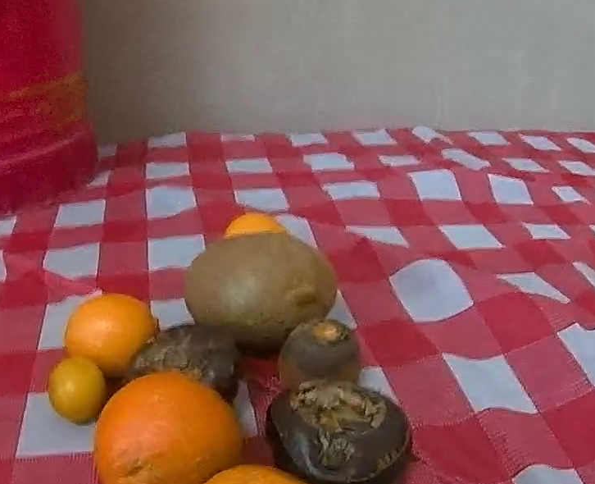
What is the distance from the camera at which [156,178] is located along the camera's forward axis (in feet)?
1.366

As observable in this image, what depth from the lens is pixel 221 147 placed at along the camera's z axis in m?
0.478

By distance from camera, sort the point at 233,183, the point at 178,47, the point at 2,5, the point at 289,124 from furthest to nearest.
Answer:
the point at 289,124 > the point at 178,47 > the point at 233,183 > the point at 2,5

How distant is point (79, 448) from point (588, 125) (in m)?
0.610

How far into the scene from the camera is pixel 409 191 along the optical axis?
0.397m

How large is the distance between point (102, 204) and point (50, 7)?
5.40 inches

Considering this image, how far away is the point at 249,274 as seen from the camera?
0.754ft

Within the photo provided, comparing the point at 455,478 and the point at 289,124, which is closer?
the point at 455,478

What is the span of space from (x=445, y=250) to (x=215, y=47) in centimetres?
28.6

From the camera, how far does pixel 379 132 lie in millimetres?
534

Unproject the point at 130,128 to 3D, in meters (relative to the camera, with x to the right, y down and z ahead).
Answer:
(-0.142, -0.103, 0.517)

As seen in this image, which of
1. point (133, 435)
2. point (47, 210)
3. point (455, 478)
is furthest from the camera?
point (47, 210)

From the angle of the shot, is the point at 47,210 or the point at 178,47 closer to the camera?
the point at 47,210

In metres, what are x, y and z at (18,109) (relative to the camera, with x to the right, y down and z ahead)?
(-0.171, -0.090, 0.353)

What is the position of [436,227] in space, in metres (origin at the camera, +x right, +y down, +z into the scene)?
(0.084, -0.010, 0.367)

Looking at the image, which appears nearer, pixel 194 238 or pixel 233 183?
pixel 194 238

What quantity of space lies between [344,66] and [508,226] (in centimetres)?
23.8

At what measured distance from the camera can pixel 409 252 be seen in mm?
321

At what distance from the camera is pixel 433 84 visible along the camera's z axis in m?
0.562

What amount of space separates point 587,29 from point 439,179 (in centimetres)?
32.0

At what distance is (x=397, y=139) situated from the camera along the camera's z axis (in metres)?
0.519

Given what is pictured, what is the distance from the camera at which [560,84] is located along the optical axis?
0.586 metres

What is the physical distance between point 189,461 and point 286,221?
0.666ft
